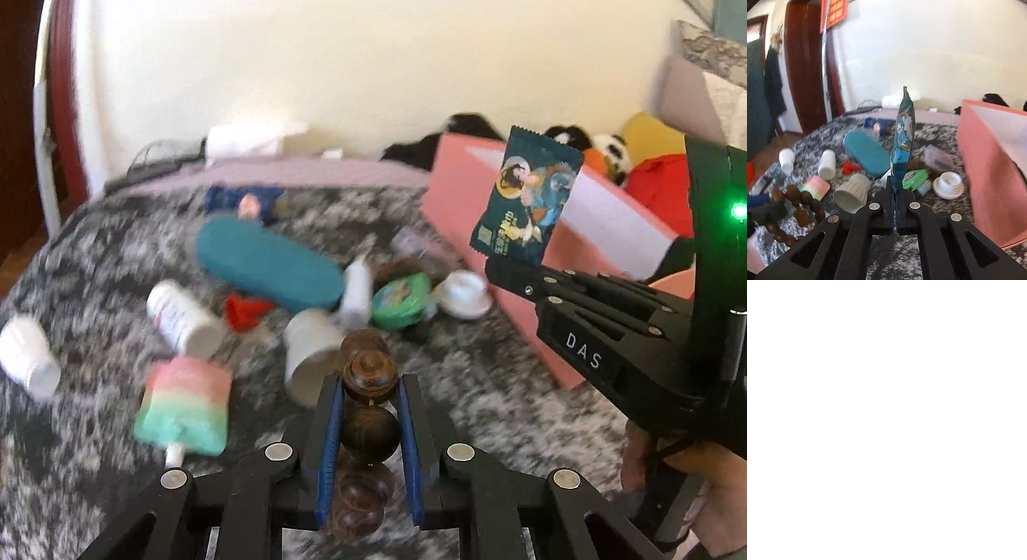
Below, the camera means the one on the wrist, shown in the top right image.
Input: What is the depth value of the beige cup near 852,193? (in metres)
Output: 0.193m
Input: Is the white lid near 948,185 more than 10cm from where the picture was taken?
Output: Yes
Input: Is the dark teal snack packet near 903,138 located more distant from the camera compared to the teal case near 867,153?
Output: No
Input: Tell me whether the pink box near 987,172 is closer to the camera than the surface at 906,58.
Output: Yes
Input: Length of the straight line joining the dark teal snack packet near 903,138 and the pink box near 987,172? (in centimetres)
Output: 16.8cm
